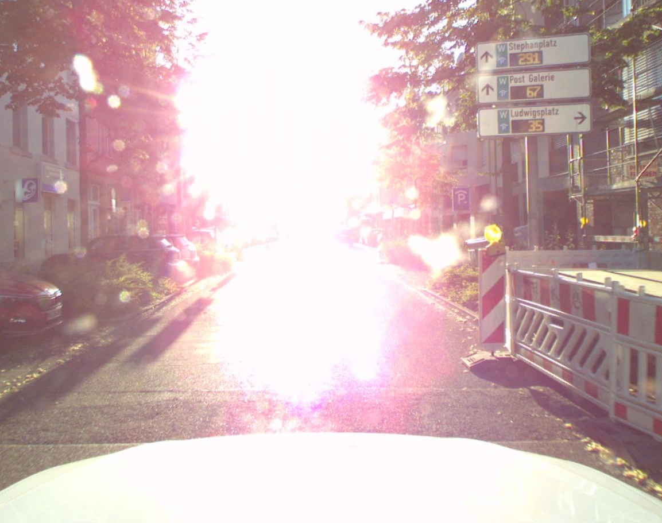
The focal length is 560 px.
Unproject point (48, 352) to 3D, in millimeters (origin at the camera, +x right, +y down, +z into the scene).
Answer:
(-3693, 1150, 7144)

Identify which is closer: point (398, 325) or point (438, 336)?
point (438, 336)

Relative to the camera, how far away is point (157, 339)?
8.05 metres

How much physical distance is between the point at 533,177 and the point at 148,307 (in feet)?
62.5

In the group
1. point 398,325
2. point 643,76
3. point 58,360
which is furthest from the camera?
point 643,76

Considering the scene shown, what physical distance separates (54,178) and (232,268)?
793cm

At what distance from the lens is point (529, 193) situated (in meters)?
25.8

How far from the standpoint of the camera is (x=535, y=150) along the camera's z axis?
85.0ft

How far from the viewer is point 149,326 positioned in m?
9.17

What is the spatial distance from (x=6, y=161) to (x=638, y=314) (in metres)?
19.8

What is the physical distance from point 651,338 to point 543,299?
179 cm

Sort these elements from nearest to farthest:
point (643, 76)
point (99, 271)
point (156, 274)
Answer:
point (99, 271) → point (156, 274) → point (643, 76)

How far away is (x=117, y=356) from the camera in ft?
22.9

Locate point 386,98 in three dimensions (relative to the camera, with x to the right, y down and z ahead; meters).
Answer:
(1.21, -3.70, 12.58)

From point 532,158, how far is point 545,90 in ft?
53.9

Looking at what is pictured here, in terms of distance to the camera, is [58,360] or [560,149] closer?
[58,360]

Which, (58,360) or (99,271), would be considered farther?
(99,271)

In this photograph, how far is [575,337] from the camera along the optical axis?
4.90 metres

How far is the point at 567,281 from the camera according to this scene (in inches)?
195

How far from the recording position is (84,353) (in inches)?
283

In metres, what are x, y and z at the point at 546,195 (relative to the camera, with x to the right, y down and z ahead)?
(8.93, -2.78, 23.66)

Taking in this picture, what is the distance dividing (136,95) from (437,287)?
25.3 ft

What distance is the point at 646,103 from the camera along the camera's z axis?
13.7m
